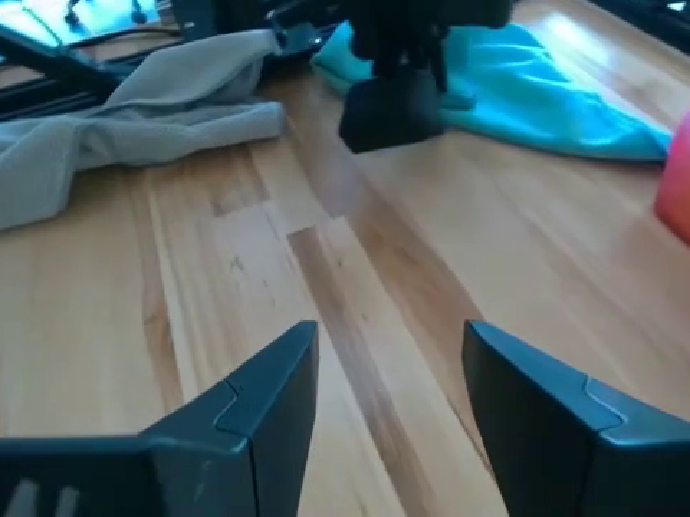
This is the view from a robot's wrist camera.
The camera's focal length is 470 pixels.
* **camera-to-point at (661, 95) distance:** 40.0 cm
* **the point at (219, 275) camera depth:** 31.5 cm
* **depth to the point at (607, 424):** 6.0 cm
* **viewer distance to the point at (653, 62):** 43.5 cm
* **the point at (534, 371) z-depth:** 7.6 cm
